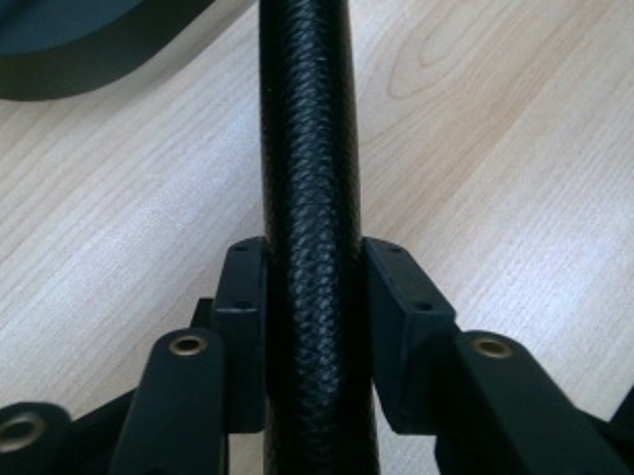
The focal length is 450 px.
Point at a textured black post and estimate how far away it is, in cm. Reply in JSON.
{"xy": [322, 463], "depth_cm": 8.5}
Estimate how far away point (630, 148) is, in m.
0.186
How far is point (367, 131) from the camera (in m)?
0.192
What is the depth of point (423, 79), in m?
0.197
